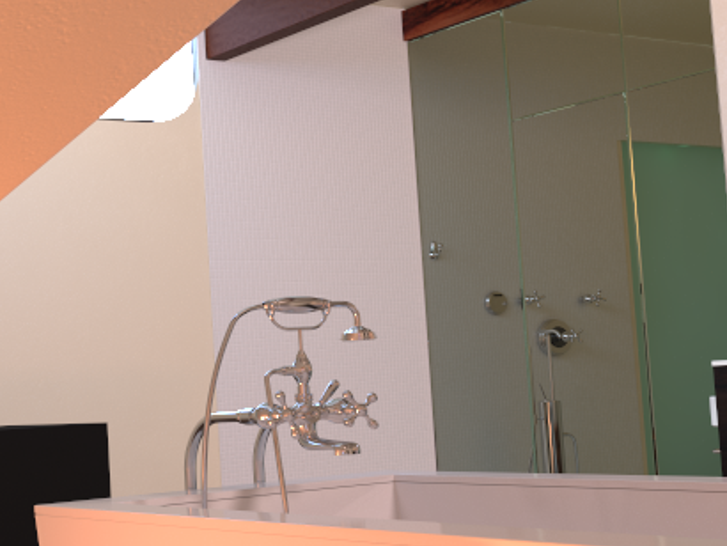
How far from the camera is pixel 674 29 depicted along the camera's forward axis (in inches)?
225

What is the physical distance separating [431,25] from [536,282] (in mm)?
1318

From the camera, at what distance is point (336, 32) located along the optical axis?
6.86 meters

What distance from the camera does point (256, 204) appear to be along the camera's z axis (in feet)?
21.4

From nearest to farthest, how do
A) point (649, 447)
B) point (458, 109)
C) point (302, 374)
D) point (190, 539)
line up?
point (190, 539)
point (302, 374)
point (649, 447)
point (458, 109)

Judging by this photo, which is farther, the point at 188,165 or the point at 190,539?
the point at 188,165

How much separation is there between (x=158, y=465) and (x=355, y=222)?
138 cm

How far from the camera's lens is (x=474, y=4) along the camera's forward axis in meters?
6.64

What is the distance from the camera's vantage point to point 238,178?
6488 mm

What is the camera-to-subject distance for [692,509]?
8.30 ft

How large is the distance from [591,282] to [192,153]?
169cm

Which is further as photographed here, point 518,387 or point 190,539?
point 518,387

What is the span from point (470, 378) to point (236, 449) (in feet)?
3.46

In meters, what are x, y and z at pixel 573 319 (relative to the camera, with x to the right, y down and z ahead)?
(0.83, 0.18, 6.15)

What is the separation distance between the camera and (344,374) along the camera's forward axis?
668 centimetres

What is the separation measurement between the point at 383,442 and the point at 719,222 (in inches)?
76.2

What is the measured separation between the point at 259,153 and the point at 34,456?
2.20 metres

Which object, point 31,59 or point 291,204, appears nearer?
point 31,59

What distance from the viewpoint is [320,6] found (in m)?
5.77

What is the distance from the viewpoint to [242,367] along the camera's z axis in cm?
640

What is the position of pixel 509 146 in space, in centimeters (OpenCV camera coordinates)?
(61, -52, 647)

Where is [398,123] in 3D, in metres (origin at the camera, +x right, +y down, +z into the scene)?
(0.16, -0.67, 6.99)

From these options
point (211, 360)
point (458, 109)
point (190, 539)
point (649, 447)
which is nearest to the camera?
point (190, 539)
